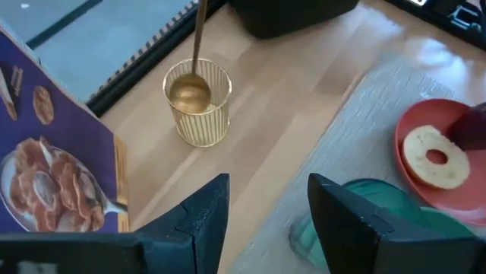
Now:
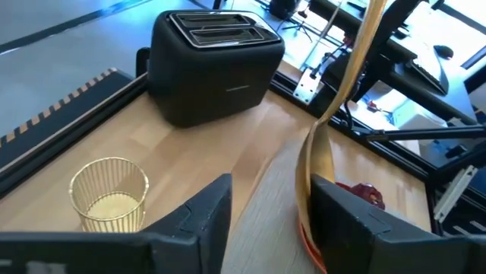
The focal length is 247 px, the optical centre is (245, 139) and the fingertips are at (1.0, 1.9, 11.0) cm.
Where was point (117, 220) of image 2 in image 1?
[204, 115]
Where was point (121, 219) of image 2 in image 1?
[208, 115]
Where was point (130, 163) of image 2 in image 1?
[214, 66]
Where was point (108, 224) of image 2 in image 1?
[198, 118]
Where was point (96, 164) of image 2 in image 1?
[184, 63]
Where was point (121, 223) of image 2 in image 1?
[208, 121]
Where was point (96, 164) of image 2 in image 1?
[183, 63]
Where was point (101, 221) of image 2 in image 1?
[191, 115]
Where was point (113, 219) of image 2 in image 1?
[201, 114]
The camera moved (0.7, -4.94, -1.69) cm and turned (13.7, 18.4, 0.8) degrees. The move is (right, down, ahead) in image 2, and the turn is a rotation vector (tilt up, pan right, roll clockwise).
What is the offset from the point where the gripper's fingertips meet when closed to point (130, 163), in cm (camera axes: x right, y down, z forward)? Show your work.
In image 1: (214, 66)
Lens distortion: small
With the camera's turn undone = (214, 66) rotated by (-13.7, -18.4, -0.8) degrees = (129, 125)
Shift in y = 125 − 163 = -38 px
Pixels from centre = 125 − 139 = -14 px
Depth = (focal length × move down − pixels from centre × move ahead) ÷ shift = (247 × (-4.94) − (-14) × (-1.69)) ÷ (-38) = (-1220.18 − 23.66) ÷ (-38) = -1243.84 ÷ (-38) = 32.7 cm
Right of the camera = (x − centre x) × depth ÷ focal length = (130 − 245) × 32.7 ÷ 247 = -15.2 cm
Down from the camera = (y − centre y) × depth ÷ focal length = (163 − 139) × 32.7 ÷ 247 = 3.2 cm
Offset = (right, down, depth) − fingertips = (-15.2, 3.2, 32.7) − (1.0, 1.9, 11.0) = (-16.2, 1.3, 21.7) cm
Would closing now pinch that exact spot? no
